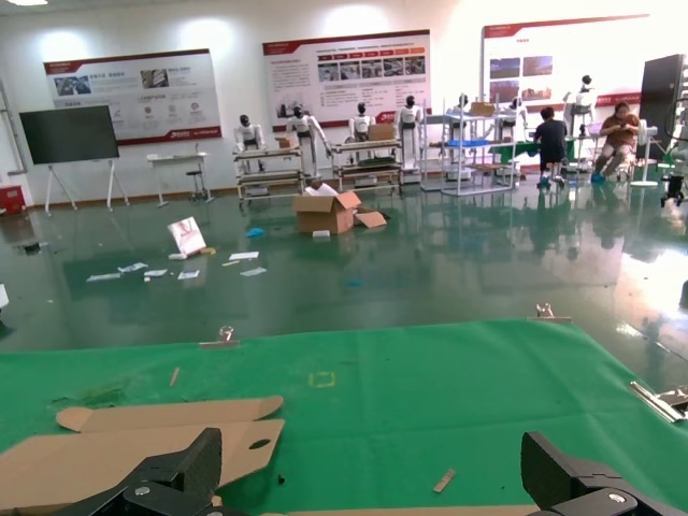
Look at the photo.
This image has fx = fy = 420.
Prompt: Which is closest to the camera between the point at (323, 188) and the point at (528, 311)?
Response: point at (528, 311)

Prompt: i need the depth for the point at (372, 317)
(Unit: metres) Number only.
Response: 2.78

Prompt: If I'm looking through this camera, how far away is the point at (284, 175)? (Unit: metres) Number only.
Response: 6.76

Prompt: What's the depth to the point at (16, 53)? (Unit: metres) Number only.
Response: 6.10

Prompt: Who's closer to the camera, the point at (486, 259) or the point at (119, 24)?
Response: point at (486, 259)

